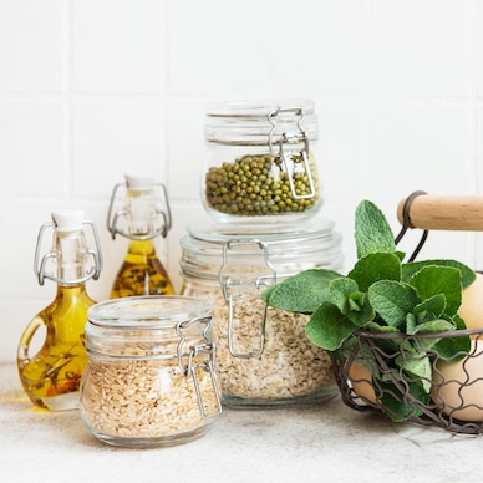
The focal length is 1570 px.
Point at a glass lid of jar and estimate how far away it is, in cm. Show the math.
Position in the image: (263, 230)
Edges: (188, 232), (332, 229)
Size in pixels = √((332 - 188)² + (232 - 229)²) = 144 px
Physical size ≈ 12.2 cm
Depth = focal length × physical size / size in pixels = 1570 × 12.2 / 144 = 133.0 cm
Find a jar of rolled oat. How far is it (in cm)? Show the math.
Position in the image: (243, 311)
Edges: (243, 224), (280, 406)
Size in pixels = √((280 - 243)² + (406 - 224)²) = 186 px
Physical size ≈ 15.4 cm
Depth = focal length × physical size / size in pixels = 1570 × 15.4 / 186 = 130.0 cm
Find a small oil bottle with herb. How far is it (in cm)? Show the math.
Position in the image: (61, 313)
Edges: (46, 407), (76, 211)
Size in pixels = √((76 - 46)² + (407 - 211)²) = 198 px
Physical size ≈ 16.7 cm
Depth = focal length × physical size / size in pixels = 1570 × 16.7 / 198 = 132.4 cm
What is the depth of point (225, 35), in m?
1.416
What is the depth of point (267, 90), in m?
1.420
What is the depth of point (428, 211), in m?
1.273
